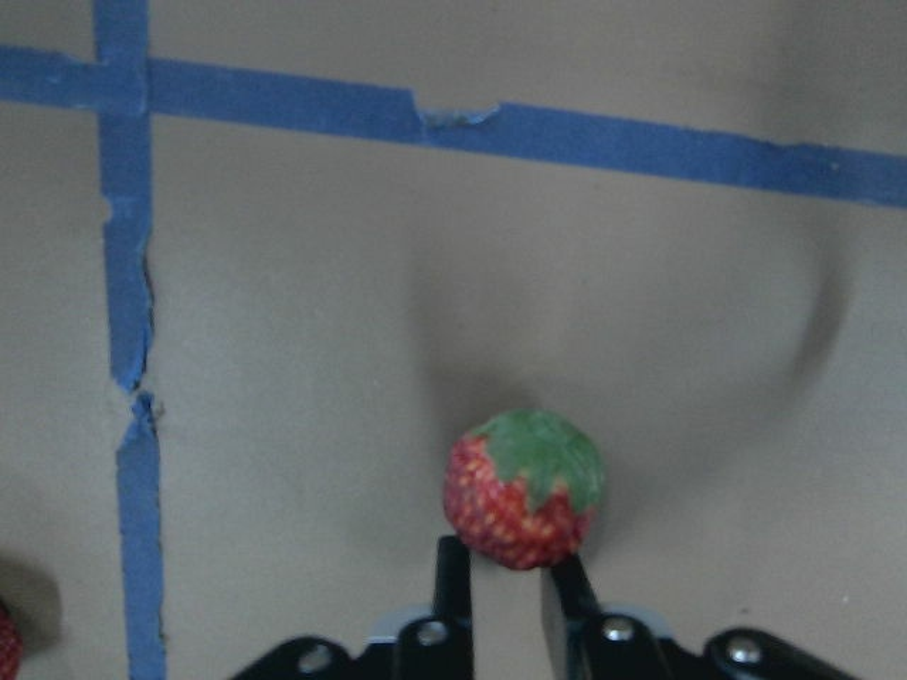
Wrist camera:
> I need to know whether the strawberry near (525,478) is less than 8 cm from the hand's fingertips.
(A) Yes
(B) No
(A) Yes
